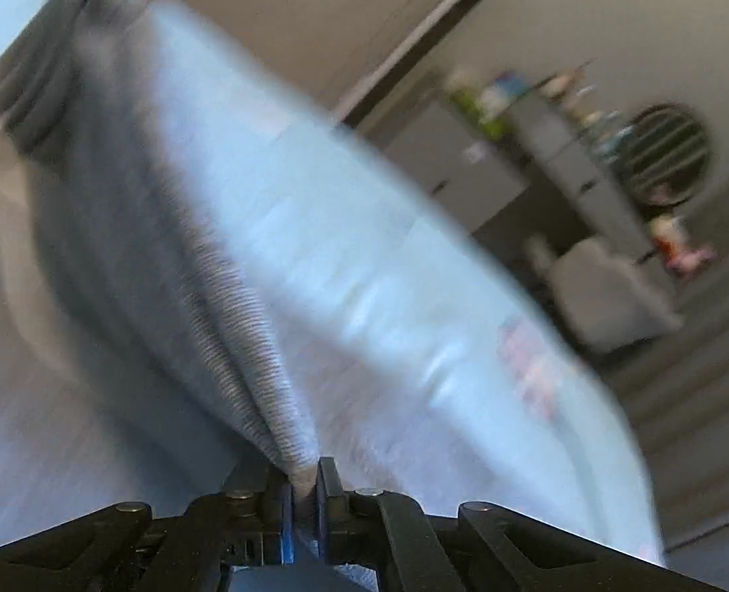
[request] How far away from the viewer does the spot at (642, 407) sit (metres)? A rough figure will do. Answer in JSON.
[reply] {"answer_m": 1.53}
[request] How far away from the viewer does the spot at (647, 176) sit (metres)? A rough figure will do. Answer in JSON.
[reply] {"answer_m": 1.78}
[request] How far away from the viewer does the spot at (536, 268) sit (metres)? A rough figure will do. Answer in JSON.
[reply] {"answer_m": 1.59}
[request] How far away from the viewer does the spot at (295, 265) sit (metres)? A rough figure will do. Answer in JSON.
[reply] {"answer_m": 0.35}
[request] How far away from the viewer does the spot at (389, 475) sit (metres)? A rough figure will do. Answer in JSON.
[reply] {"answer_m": 0.28}
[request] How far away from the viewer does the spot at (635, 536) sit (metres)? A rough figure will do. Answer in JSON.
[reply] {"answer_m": 0.55}
